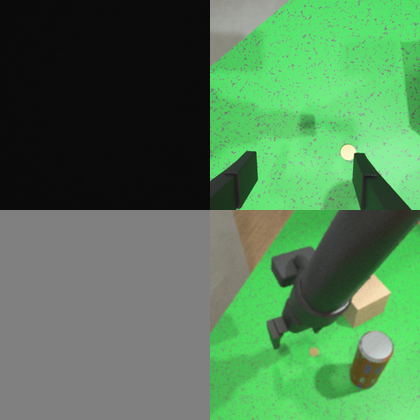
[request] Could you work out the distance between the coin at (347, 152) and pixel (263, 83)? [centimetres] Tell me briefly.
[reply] They're about 14.3 centimetres apart.
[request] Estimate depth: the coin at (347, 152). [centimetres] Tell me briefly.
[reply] 20.0 centimetres.
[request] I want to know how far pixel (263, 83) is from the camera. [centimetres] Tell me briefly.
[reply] 22.8 centimetres or so.
